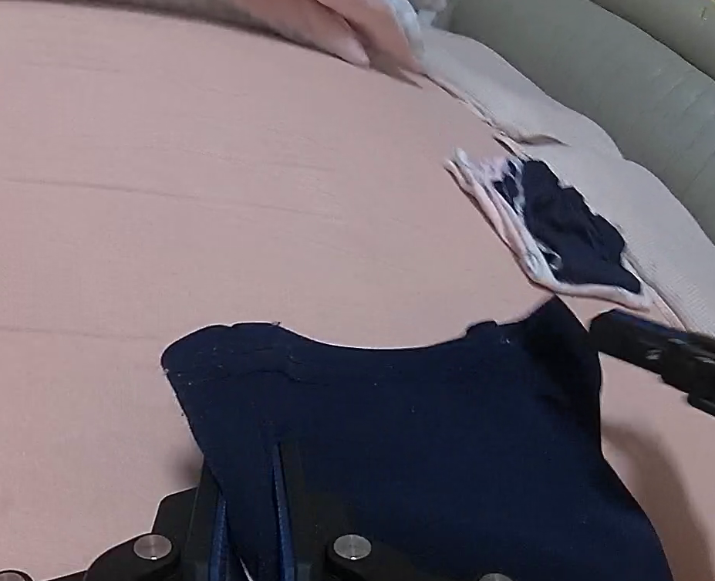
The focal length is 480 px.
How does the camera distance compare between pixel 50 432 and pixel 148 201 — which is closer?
pixel 50 432

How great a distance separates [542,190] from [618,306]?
13.8 centimetres

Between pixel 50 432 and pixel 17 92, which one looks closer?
pixel 50 432

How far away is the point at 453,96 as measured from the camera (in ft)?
2.58

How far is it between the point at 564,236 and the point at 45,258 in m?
0.42

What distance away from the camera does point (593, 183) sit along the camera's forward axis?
653 millimetres

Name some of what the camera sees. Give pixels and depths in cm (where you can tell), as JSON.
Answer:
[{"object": "pink bed sheet", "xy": [71, 235], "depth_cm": 18.9}, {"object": "navy garment", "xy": [410, 444], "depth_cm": 16.8}, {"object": "grey headboard", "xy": [665, 65]}]

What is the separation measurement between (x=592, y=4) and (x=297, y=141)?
3.627 feet

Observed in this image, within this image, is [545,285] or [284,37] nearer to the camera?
[545,285]

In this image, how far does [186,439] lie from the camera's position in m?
0.15

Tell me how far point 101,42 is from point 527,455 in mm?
494

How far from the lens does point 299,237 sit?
10.40 inches

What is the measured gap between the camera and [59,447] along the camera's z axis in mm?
123

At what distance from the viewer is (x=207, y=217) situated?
243 mm

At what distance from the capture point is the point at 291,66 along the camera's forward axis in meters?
0.52

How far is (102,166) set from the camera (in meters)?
0.24

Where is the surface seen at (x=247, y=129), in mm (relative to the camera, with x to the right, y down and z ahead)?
(-79, -124, 341)

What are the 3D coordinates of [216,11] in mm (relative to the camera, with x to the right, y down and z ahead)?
(-176, -401, 570)
